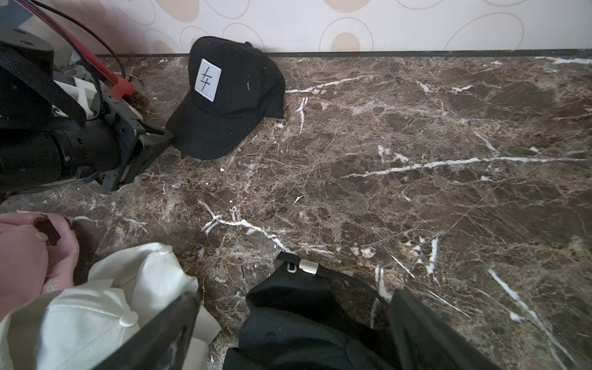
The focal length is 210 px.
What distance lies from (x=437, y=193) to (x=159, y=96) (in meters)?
0.529

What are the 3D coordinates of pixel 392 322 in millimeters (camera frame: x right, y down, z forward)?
(45, 60, 96)

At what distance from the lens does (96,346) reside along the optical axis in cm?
17.5

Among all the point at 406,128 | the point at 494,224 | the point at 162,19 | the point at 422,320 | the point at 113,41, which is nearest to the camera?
the point at 422,320

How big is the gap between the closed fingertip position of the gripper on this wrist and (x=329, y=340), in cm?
10.5

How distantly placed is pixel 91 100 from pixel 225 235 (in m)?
0.233

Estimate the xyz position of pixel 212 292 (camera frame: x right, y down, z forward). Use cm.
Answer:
(-10.6, 13.1, 26.7)

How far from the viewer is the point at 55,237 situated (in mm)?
325

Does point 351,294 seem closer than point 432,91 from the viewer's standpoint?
Yes

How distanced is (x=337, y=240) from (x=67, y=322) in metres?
0.273

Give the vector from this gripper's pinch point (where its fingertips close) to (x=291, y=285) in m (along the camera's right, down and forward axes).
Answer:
(-0.005, 0.050, 0.126)

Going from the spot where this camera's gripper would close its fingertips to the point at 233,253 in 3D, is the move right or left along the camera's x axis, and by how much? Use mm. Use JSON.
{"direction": "left", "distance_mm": 83}

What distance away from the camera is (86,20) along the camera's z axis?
496mm

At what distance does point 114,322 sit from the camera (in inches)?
7.40

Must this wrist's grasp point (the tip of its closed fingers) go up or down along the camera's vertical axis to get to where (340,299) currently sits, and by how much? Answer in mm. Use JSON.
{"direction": "down", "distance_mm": 73}

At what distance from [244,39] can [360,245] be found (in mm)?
451

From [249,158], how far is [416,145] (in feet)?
0.809

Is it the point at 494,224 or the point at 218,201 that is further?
the point at 218,201

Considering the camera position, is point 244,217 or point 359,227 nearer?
point 359,227

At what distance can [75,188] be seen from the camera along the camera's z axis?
0.383m

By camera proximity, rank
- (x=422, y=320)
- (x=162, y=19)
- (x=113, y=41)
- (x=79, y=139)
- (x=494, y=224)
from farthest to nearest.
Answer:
(x=113, y=41) > (x=162, y=19) > (x=494, y=224) > (x=79, y=139) > (x=422, y=320)

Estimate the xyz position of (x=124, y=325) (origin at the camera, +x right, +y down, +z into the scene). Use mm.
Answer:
(-155, 120, 187)

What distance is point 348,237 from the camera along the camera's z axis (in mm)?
260

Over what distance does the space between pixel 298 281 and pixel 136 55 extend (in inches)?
26.01

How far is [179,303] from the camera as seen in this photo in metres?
0.083

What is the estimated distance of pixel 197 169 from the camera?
1.132 feet

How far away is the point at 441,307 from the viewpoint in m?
0.217
